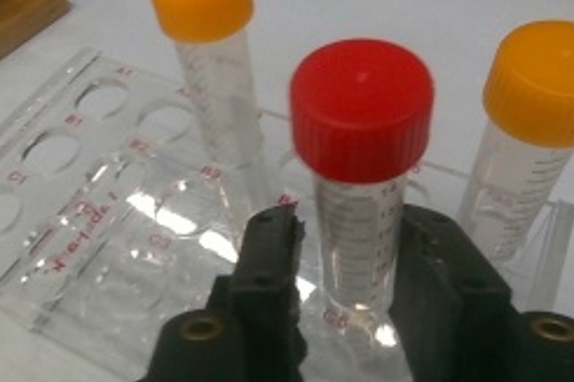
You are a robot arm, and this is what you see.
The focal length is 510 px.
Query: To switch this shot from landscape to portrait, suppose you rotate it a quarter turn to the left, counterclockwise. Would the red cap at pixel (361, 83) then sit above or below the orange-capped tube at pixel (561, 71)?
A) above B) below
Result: B
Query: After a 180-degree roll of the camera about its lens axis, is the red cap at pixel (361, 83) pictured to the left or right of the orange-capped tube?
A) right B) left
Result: A
